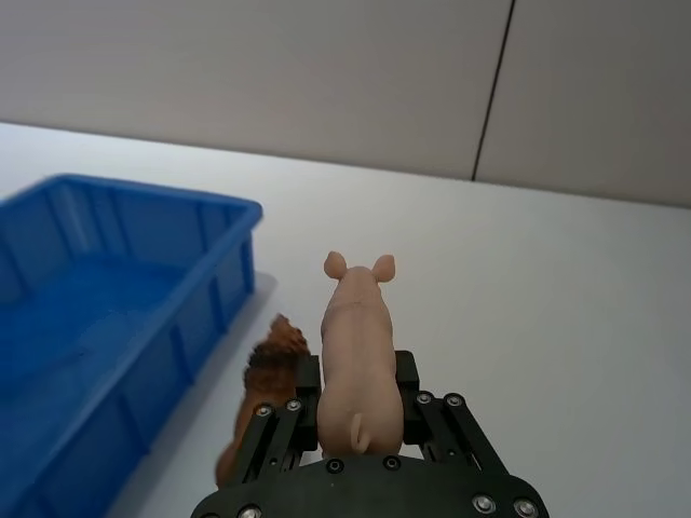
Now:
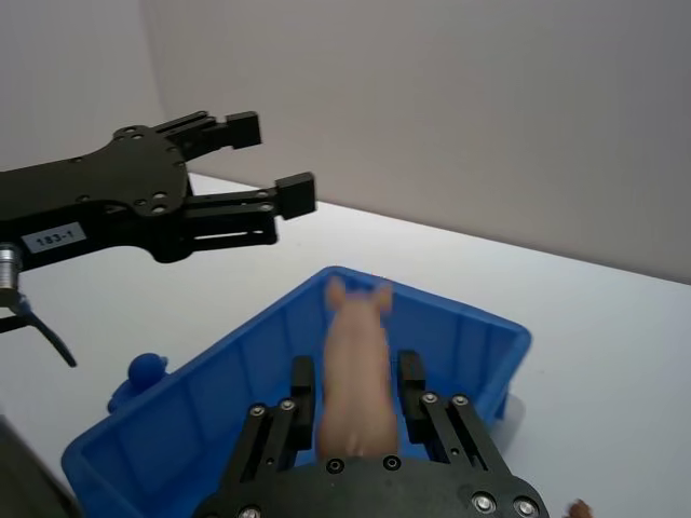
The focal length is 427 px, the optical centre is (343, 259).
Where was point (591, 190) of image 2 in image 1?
[334, 96]
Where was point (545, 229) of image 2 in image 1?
[304, 138]
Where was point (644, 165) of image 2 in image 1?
[370, 69]
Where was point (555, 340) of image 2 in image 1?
[307, 226]
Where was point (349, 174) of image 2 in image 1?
[101, 96]
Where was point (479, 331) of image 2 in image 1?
[218, 213]
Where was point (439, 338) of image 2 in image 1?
[186, 230]
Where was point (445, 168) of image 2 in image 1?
[202, 83]
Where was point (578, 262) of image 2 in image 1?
[334, 165]
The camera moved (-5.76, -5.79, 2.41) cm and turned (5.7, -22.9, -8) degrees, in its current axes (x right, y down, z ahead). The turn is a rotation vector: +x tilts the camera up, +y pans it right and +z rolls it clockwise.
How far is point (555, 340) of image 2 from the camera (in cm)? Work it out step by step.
In image 1: (307, 226)
Lens distortion: small
Without the rotation = (307, 226) rotated by (-5.7, 22.9, 8) degrees = (484, 276)
Shift in x = 484 - 555 = -71 px
Pixels from centre = 484 - 343 = 141 px
Depth = (focal length * move right - pixels from centre * move ahead) / shift = (427 * (-5.76) - 141 * 2.41) / (-71) = (-2459.52 - 339.81) / (-71) = -2799.33 / (-71) = 39.4 cm
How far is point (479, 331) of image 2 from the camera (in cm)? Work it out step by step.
In image 1: (218, 213)
Lens distortion: small
Without the rotation = (218, 213) rotated by (-5.7, 22.9, 8) degrees = (396, 252)
Shift in x = 396 - 479 = -83 px
Pixels from centre = 396 - 343 = 53 px
Depth = (focal length * move right - pixels from centre * move ahead) / shift = (427 * (-5.76) - 53 * 2.41) / (-83) = (-2459.52 - 127.73) / (-83) = -2587.25 / (-83) = 31.2 cm
